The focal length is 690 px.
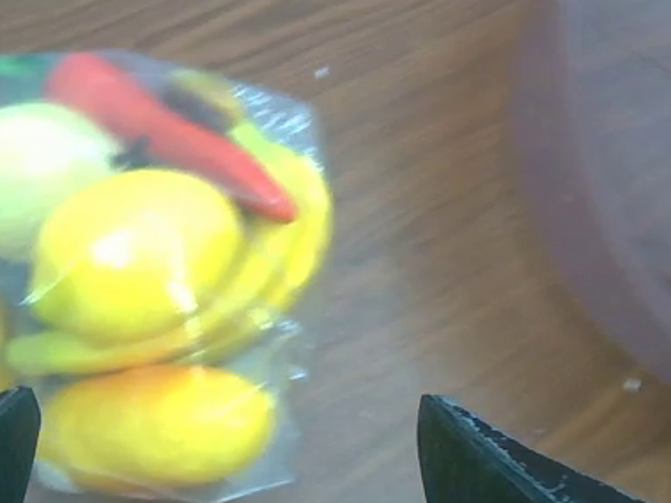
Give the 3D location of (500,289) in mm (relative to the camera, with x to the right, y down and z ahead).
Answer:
(99, 24, 434)

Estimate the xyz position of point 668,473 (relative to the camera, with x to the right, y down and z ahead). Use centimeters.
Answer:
(19.8, 13.3, 42.5)

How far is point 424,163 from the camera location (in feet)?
1.47

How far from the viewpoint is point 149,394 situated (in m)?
0.27

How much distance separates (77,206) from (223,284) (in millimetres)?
64

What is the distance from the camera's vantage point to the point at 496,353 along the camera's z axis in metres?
0.42

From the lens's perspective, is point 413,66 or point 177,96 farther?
point 413,66

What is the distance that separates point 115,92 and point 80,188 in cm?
6.3

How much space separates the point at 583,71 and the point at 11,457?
13.14 inches

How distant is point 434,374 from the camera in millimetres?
402

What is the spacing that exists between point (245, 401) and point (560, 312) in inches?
9.49

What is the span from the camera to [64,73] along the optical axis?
0.32 meters

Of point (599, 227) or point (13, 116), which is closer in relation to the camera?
point (13, 116)

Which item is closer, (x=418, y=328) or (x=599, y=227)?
(x=599, y=227)

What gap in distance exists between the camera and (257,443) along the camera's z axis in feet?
0.91

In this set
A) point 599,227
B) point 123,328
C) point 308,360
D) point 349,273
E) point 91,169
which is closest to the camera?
point 123,328

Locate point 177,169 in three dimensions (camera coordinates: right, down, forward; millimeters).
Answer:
(-66, -34, 285)

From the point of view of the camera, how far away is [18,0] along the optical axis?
405 mm

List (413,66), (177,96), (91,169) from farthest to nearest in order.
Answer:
(413,66)
(177,96)
(91,169)

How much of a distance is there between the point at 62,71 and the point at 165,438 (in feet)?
0.59

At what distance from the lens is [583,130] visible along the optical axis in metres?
0.36

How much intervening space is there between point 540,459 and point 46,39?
39.0 centimetres

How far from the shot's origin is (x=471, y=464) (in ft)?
0.38
